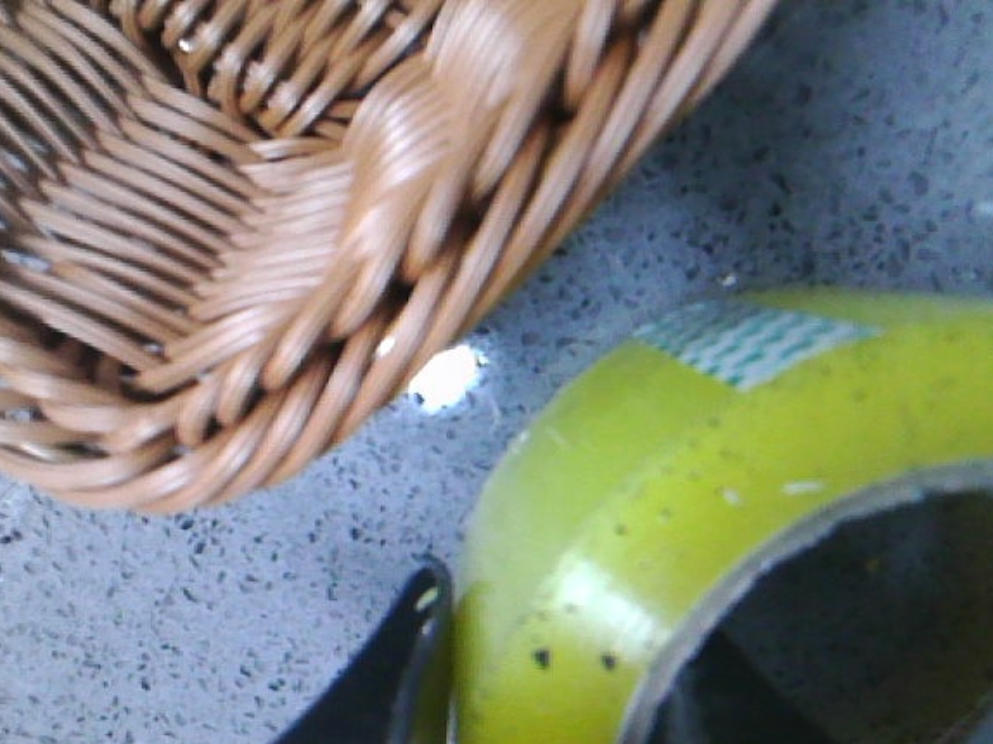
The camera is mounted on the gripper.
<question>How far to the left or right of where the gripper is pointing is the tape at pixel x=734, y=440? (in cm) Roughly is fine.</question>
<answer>right: 2</answer>
